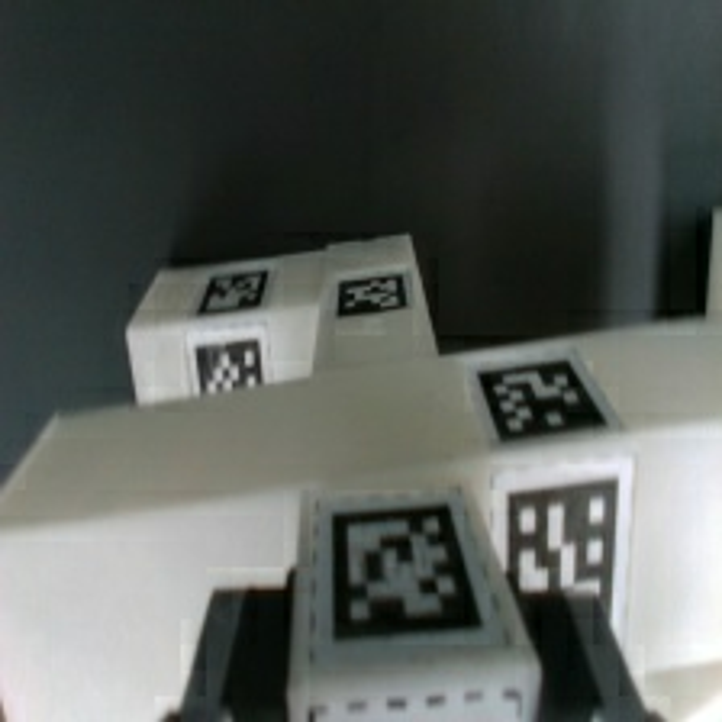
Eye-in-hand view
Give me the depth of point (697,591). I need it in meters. about 0.095 meters
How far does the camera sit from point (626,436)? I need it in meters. about 0.090 meters
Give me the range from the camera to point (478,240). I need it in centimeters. about 18.5 centimeters
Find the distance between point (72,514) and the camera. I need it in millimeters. about 94 millimeters
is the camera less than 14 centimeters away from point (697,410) yes
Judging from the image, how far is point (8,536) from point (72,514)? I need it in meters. about 0.012 meters
